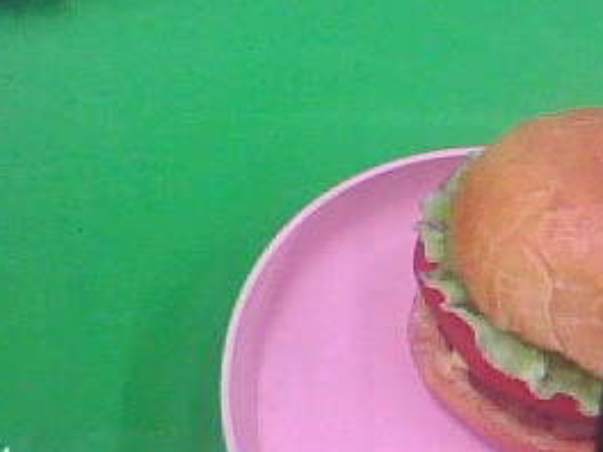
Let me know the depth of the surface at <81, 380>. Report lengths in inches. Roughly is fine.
Its depth is about 17 in.
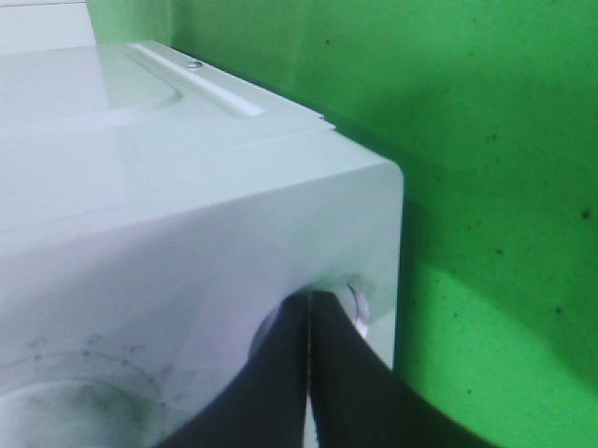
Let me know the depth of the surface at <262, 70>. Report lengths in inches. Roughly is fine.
Its depth is about 8 in.
